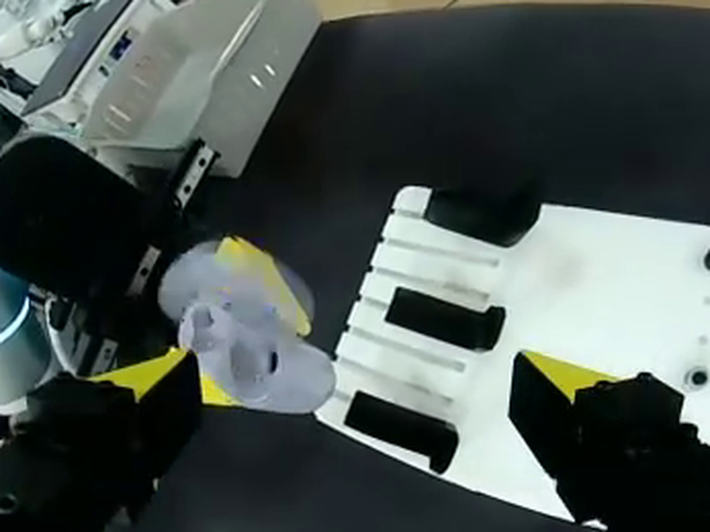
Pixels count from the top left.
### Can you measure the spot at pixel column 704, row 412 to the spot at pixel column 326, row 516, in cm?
Straight line: 21.2 cm.

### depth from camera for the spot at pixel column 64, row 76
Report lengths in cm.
I'd estimate 119.8 cm.

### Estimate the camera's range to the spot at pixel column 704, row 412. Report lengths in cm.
Around 14.4 cm.

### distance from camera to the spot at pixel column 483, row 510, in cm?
The camera is 19.0 cm from the spot at pixel column 483, row 510.

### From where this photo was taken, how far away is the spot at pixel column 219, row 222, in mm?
The spot at pixel column 219, row 222 sits about 378 mm away.

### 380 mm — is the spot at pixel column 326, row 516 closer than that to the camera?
yes

